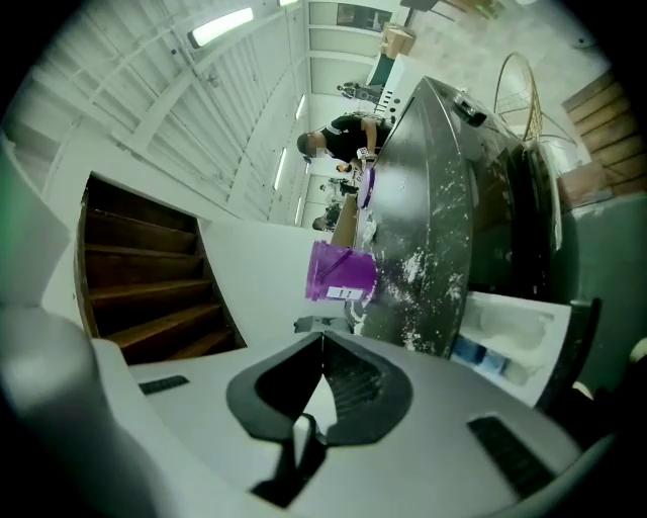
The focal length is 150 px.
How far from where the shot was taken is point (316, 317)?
1.257m

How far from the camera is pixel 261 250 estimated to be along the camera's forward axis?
1.535 meters

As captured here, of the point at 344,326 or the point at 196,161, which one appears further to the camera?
the point at 196,161

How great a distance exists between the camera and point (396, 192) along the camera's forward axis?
303mm

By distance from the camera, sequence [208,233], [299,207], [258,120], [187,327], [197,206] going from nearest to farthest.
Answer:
[187,327] → [197,206] → [208,233] → [258,120] → [299,207]

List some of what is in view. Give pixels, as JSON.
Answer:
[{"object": "drawer", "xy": [510, 340]}]

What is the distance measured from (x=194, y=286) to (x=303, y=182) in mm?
3876

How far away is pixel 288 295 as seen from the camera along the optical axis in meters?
1.491

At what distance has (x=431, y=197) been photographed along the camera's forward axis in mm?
184

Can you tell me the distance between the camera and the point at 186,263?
1168 millimetres

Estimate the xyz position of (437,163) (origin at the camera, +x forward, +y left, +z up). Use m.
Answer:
(0.168, -0.163, 0.132)

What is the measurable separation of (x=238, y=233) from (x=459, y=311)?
1.807 meters

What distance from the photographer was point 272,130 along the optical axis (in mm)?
2788

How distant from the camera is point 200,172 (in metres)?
1.439

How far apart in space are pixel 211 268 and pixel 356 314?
1.650 meters

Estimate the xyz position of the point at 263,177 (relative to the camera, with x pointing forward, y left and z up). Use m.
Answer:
(3.076, 1.342, 1.757)

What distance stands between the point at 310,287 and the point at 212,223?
5.839ft

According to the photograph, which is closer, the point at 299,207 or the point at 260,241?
the point at 260,241
